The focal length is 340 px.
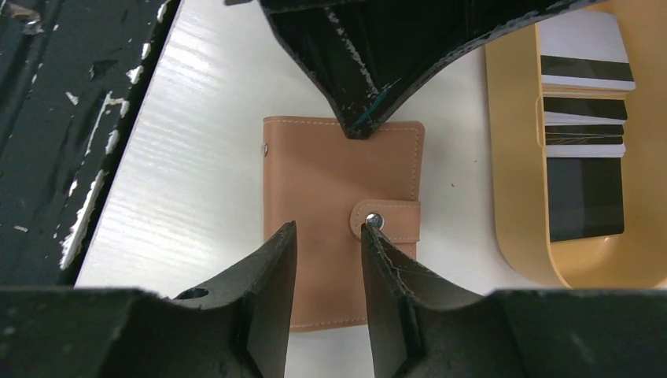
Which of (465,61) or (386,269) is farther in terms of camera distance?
(465,61)

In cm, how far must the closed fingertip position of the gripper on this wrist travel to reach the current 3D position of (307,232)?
1.9

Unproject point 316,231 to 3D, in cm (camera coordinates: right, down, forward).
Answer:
(-0.7, 2.0, 16.5)

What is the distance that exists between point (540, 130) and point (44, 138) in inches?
9.16

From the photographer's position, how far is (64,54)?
0.153m

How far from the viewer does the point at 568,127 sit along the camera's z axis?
0.658 feet

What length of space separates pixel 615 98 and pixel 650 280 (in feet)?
0.358

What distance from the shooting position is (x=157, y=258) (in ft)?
0.537

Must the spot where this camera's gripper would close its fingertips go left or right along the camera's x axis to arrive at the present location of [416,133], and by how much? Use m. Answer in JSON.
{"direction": "right", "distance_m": 0.043}

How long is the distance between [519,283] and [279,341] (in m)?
0.177

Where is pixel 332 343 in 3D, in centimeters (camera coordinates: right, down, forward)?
(0.0, 8.3, 18.4)

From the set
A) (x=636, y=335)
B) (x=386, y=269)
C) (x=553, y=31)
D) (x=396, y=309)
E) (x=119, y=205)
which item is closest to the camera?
(x=636, y=335)

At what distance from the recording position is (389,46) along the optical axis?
0.384 ft

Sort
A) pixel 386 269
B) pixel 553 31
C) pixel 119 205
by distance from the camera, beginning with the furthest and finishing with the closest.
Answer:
pixel 553 31 > pixel 119 205 > pixel 386 269

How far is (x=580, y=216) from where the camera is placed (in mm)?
209

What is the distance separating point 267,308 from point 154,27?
15.2 cm

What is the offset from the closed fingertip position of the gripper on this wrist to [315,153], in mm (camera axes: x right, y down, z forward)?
(-6, -34, 15)

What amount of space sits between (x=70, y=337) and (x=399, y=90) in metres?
0.122

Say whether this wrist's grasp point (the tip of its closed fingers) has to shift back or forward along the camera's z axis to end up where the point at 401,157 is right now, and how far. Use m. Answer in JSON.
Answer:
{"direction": "forward", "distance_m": 0.021}

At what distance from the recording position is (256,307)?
6.8 cm

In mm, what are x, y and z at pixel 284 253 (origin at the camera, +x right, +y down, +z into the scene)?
(-15, 20, 107)

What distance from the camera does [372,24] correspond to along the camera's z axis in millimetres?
113

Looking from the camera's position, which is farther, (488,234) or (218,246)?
(488,234)

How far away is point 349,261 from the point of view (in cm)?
16.8

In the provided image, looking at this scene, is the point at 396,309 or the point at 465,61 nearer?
the point at 396,309

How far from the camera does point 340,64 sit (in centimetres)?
13.0

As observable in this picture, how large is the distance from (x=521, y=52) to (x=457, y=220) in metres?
0.097
